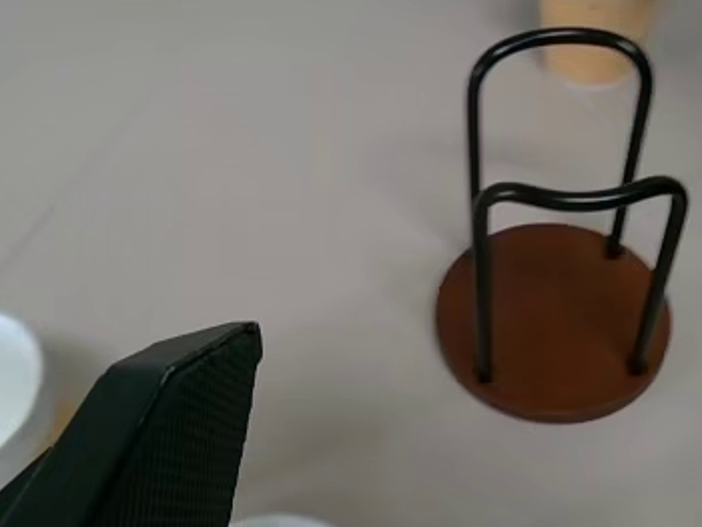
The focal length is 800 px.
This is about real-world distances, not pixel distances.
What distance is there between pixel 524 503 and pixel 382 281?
4.94 inches

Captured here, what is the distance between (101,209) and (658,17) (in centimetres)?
34.3

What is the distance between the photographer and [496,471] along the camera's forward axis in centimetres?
30.7

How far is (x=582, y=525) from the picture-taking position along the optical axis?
0.288 m

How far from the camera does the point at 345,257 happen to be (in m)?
0.387

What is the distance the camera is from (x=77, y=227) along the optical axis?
435 mm

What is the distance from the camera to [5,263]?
427 mm

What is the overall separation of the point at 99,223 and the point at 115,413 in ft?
1.242

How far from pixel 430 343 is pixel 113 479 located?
289mm

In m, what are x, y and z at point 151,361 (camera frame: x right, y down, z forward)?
(-0.020, 0.010, 0.082)

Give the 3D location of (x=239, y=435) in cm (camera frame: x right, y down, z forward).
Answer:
(-1.3, 2.1, 9.7)

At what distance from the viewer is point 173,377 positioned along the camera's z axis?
0.078 m

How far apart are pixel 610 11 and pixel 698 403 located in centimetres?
21.0

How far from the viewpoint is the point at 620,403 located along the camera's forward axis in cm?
30.9

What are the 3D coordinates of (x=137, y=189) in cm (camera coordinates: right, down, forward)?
(-11.4, -4.0, 44.5)

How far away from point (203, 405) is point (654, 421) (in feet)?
0.882

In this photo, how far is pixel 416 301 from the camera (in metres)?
0.364

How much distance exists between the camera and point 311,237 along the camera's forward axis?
0.399 meters
